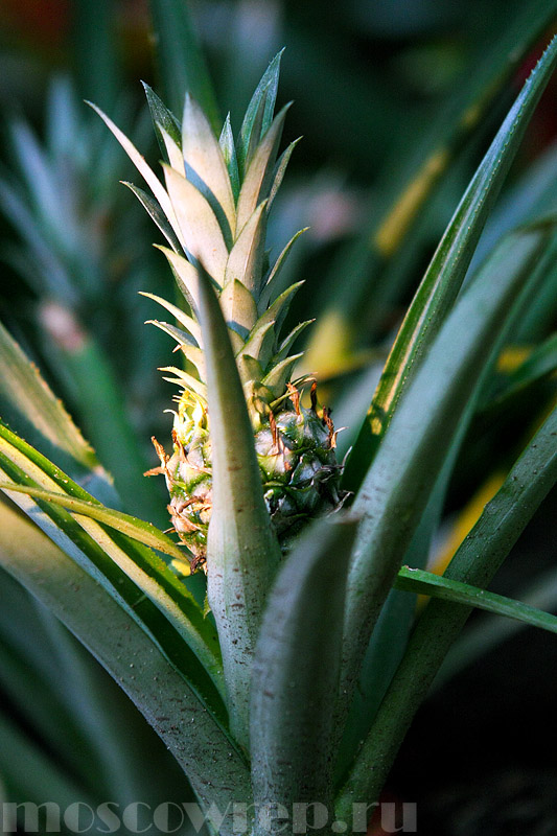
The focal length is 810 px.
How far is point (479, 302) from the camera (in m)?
0.303
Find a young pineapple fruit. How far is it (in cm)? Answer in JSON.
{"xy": [251, 310], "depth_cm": 41.4}
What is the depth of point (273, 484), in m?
0.406
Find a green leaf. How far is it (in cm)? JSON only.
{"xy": [426, 433], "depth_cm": 31.8}
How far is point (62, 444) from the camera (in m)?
0.496
